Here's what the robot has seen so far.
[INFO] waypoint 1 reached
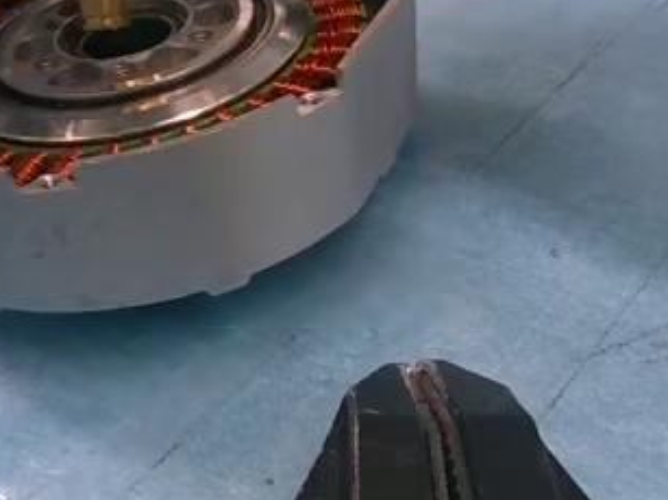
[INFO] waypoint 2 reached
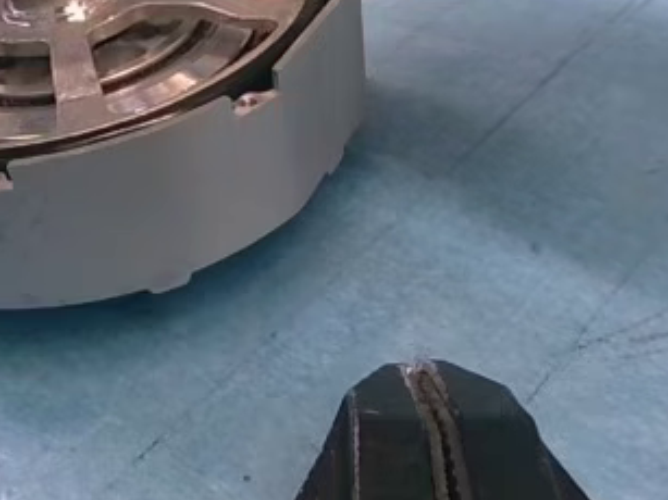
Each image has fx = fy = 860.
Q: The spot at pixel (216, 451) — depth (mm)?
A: 114mm
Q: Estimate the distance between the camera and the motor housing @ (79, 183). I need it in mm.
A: 112mm
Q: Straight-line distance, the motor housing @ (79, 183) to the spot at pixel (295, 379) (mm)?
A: 40mm
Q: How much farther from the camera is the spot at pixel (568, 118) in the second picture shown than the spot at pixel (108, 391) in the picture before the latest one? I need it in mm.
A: 34mm
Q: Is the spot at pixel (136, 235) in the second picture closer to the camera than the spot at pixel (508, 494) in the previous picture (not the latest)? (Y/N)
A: N
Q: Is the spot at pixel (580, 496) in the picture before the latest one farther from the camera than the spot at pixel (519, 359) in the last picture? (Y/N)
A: N
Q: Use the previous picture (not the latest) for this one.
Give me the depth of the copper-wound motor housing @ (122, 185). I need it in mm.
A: 109mm
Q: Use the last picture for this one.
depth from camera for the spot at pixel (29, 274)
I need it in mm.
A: 119mm
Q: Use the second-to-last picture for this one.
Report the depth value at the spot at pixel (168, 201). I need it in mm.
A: 111mm
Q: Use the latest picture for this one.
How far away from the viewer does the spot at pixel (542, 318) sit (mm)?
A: 124mm
